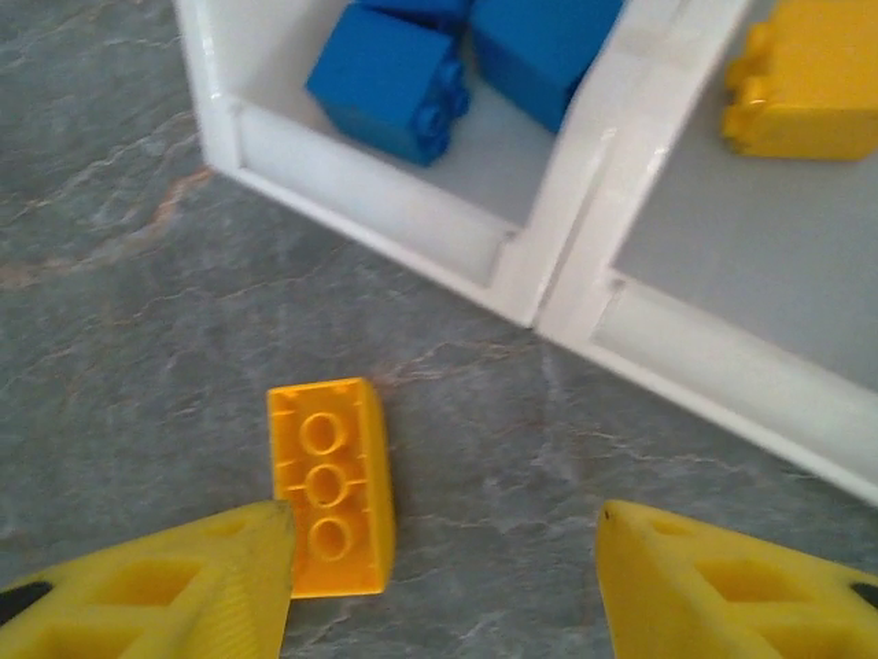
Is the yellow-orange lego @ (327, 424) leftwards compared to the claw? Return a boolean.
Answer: true
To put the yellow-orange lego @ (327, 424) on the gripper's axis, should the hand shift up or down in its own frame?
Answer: To aim directly at the yellow-orange lego @ (327, 424), the end effector must shift, in its own frame, down.
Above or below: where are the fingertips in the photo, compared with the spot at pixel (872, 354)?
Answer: The fingertips appear below the spot at pixel (872, 354) in the photo.
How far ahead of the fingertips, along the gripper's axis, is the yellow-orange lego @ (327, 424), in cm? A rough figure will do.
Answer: Roughly 7 cm.
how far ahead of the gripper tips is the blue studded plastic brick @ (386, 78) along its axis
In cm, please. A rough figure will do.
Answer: It's 11 cm.
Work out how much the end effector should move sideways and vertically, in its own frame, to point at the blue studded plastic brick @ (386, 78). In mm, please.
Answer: It's 19 mm left and 69 mm up in the gripper's frame.
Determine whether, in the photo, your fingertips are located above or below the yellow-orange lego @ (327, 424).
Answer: In the photo, the fingertips are below the yellow-orange lego @ (327, 424).
